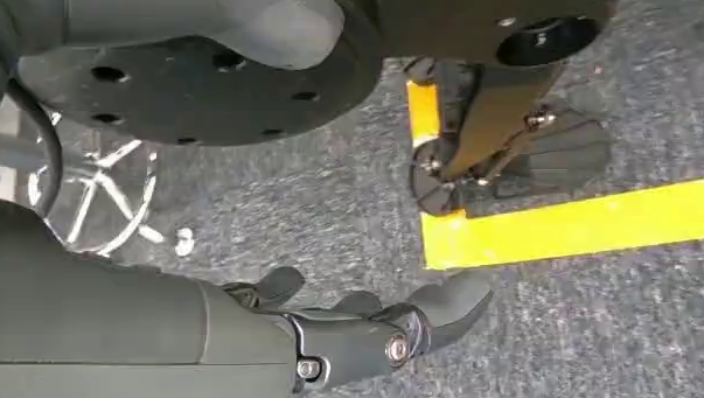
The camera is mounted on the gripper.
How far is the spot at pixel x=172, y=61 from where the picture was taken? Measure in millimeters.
Depth: 134 millimeters.
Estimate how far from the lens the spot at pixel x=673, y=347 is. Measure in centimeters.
About 39.5 centimeters.
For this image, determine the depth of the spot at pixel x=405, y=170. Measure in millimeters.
About 550 millimeters.
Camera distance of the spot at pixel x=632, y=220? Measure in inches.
Roughly 16.8 inches.
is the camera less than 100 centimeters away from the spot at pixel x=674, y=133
Yes
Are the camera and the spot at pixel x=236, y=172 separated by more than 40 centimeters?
Yes
